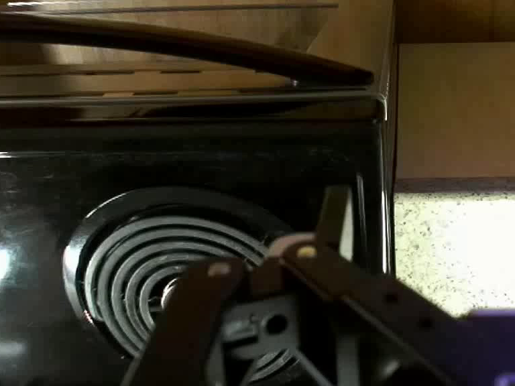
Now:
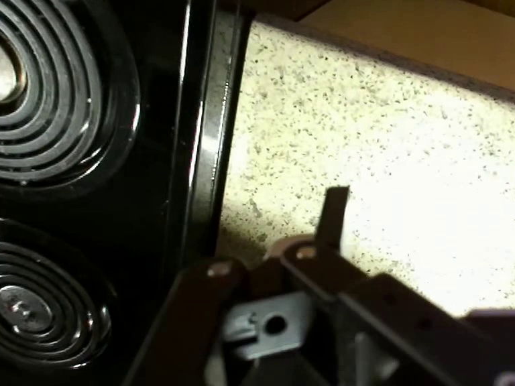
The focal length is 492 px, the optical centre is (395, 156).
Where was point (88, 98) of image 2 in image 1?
hidden
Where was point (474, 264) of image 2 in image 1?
out of view
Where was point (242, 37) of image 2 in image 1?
[390, 209]
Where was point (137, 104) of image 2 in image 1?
hidden
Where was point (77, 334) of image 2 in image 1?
out of view
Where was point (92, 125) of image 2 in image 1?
hidden
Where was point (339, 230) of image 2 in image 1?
on the gripper
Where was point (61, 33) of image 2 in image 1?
hidden
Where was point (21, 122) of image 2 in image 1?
hidden
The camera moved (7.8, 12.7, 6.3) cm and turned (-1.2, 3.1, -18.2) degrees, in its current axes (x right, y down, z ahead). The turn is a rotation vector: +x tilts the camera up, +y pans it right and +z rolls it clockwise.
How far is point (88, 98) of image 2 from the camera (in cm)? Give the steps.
Same point in image 1: hidden, so can't triangulate
Estimated depth ≈ 35.9 cm
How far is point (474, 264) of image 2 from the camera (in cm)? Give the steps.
Same point in image 1: out of view, so can't triangulate
Estimated depth ≈ 46.5 cm
